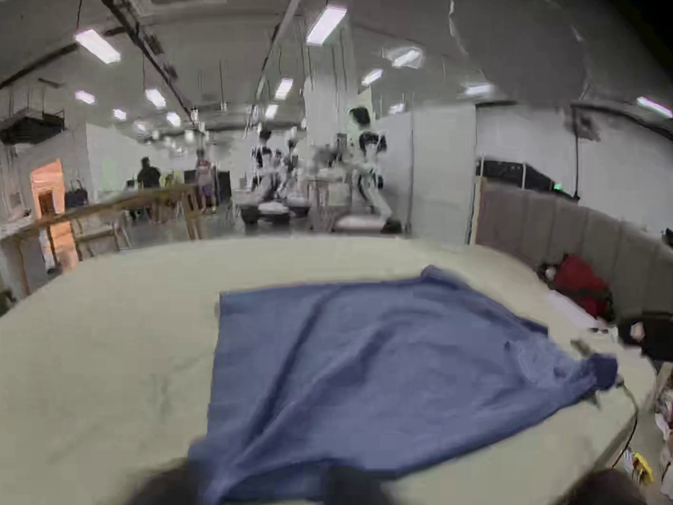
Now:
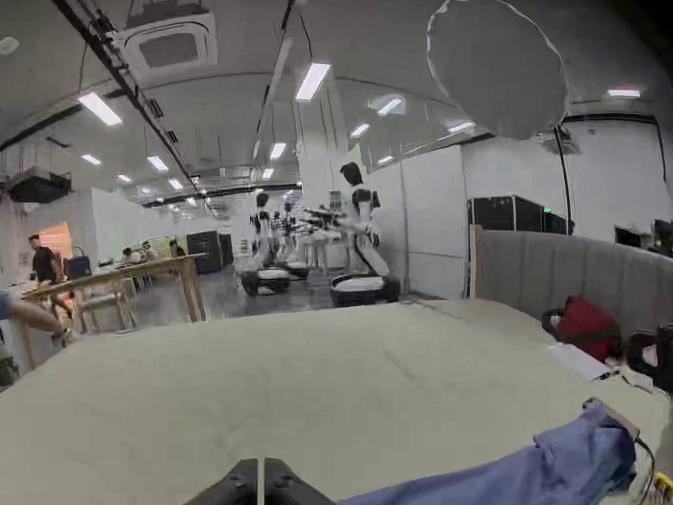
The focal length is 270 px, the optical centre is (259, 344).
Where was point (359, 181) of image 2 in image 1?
[367, 124]
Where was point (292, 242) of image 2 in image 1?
[294, 179]
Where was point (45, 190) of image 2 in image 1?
[37, 130]
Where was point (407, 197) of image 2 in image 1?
[416, 146]
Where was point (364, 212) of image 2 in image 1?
[370, 154]
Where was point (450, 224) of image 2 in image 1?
[457, 175]
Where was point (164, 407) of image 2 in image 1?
[176, 300]
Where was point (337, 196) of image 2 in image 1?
[344, 138]
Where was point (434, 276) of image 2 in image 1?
[436, 223]
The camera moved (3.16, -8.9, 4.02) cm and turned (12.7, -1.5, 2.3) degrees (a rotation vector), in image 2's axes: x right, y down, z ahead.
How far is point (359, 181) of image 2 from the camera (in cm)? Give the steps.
Match in image 1: (367, 124)
Lens distortion: too large to triangulate
Estimated depth ~ 222.9 cm
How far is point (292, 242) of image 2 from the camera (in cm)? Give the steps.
Match in image 1: (294, 179)
Lens distortion: too large to triangulate
Estimated depth ~ 482.7 cm
